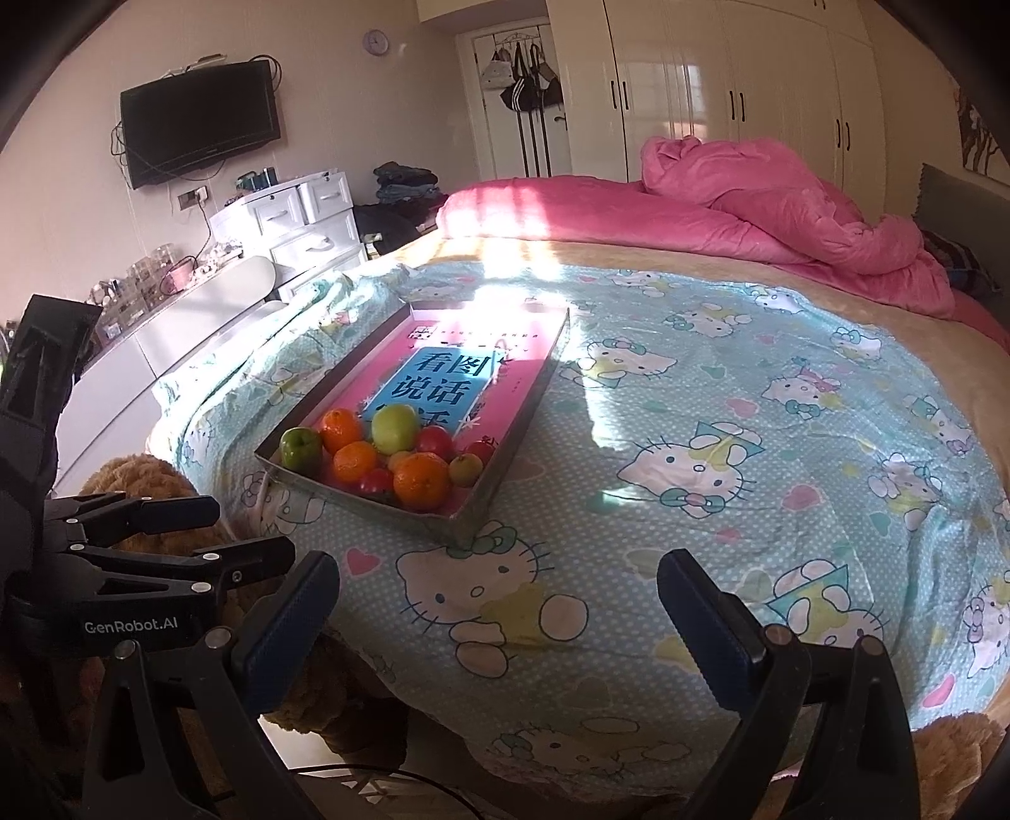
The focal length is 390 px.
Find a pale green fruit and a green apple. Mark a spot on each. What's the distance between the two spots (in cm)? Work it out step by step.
Pale green fruit: at (393, 427), depth: about 29.7 cm
Green apple: at (300, 450), depth: about 28.0 cm
Offset across the image: about 7.7 cm
Depth offset = 29.7 - 28.0 = 1.7 cm
Total distance = sqrt(offset across the image^2 + depth offset^2) = sqrt(7.7^2 + 1.7^2) = 7.9 cm
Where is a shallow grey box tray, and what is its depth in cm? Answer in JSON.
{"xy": [351, 501], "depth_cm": 26.3}
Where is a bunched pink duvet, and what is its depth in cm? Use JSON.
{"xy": [758, 209], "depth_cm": 56.5}
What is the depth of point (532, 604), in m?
0.216
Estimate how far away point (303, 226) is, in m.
1.245
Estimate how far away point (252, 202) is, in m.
1.001
